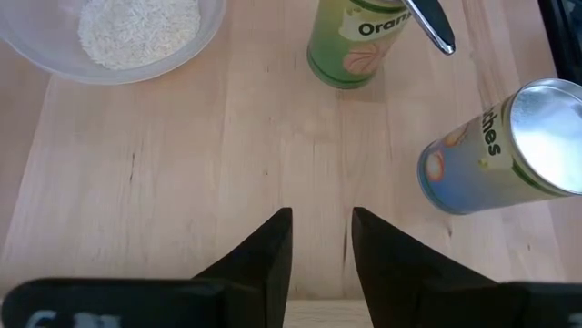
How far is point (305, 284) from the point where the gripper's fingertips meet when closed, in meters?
0.124

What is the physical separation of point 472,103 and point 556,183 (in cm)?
14.4

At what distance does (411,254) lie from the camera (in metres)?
0.069

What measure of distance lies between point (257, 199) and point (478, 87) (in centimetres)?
23.6

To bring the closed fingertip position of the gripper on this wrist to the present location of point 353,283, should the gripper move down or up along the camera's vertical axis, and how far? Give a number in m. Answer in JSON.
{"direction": "down", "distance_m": 0.067}

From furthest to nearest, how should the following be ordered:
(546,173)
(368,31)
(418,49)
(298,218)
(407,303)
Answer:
(418,49)
(298,218)
(368,31)
(546,173)
(407,303)

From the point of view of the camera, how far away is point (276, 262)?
6.9 centimetres

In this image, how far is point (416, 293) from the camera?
0.060 metres

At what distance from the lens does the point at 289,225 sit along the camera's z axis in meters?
0.090

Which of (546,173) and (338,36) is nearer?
(546,173)

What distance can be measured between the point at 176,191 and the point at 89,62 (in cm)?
12.3

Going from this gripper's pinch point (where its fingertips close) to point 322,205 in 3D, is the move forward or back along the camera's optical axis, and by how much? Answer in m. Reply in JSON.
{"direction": "forward", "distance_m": 0.123}

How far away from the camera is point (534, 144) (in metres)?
0.157

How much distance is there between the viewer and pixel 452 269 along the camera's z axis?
0.062 metres

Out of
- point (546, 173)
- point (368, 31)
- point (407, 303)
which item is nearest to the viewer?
point (407, 303)

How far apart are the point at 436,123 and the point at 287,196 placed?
0.150 meters

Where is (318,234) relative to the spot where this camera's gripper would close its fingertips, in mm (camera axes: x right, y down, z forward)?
(9, 32, 116)

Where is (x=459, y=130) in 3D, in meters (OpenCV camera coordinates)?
(0.117, -0.026, 0.206)

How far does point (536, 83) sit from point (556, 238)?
0.516ft

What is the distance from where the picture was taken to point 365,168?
24.5 cm

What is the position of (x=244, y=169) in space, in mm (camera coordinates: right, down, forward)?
(-39, 1, 233)

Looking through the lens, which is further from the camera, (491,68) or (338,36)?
(491,68)

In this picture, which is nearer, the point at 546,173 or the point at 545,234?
the point at 546,173

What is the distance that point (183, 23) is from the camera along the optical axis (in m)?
0.245

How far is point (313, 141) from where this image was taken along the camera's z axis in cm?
24.6

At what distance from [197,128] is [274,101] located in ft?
0.220

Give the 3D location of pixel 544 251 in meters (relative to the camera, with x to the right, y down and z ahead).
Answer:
(0.208, 0.069, 0.242)
